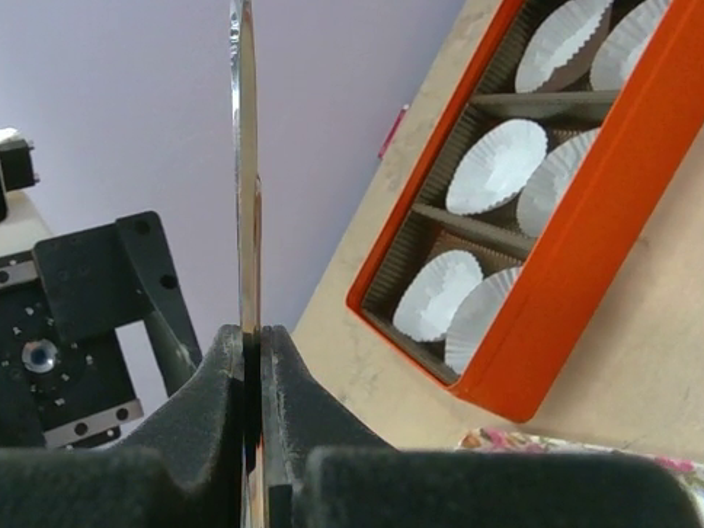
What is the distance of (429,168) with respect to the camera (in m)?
0.569

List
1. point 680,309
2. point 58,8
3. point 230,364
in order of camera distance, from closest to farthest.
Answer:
point 230,364, point 680,309, point 58,8

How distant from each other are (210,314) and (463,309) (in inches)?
16.20

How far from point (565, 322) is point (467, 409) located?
105 millimetres

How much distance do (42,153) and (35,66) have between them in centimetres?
9.5

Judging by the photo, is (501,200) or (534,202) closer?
(534,202)

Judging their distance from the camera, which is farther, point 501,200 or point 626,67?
point 501,200

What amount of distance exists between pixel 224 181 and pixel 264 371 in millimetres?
678

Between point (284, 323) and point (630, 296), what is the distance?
0.508 metres

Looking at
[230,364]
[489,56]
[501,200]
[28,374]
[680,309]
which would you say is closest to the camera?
[230,364]

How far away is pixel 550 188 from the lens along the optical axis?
1.551 feet

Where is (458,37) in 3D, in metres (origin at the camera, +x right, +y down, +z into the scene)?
(0.118, -0.259, 0.747)

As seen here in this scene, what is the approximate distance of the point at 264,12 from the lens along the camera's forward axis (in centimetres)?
72.9

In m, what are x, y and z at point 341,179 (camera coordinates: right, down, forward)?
(-0.017, -0.108, 0.816)

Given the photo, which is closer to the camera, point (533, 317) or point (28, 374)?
point (28, 374)

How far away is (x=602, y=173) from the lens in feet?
1.284

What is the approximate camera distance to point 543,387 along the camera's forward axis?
0.418m

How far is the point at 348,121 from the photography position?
0.799 metres

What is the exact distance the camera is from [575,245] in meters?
0.397

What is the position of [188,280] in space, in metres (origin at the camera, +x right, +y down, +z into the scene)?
(-0.206, 0.020, 0.773)

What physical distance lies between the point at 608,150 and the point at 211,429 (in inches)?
14.23

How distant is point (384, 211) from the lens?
0.714m

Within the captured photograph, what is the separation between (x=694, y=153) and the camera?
40.8 centimetres
